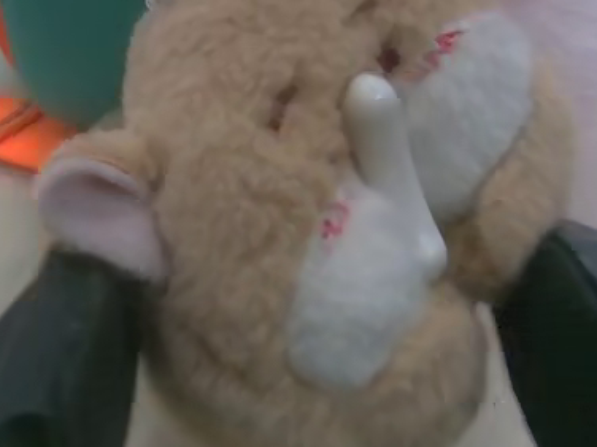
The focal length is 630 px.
Operator: At what distance from the camera does the spot at pixel (310, 363) appear in inches? Number only.
Robot: 2.8
Operator: What distance separates the tan plush toy at pixel (321, 192) from the camera in inches? Number only.
Robot: 2.9
Operator: camera to the spot at pixel (35, 145) distance pls
Give it in inches. Number only.
Robot: 6.2
